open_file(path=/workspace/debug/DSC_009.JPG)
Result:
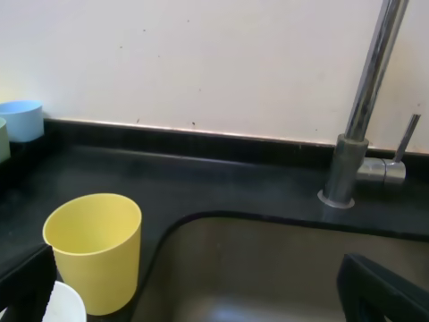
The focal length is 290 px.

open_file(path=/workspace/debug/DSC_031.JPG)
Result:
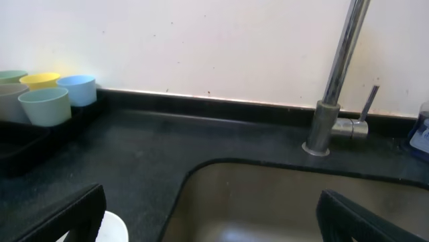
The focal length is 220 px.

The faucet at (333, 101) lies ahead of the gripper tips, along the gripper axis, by 10.7 in.
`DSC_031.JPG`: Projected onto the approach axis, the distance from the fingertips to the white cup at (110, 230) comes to 3.6 in.
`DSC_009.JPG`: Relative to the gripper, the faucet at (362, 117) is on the right.
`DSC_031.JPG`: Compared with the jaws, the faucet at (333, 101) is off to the right.
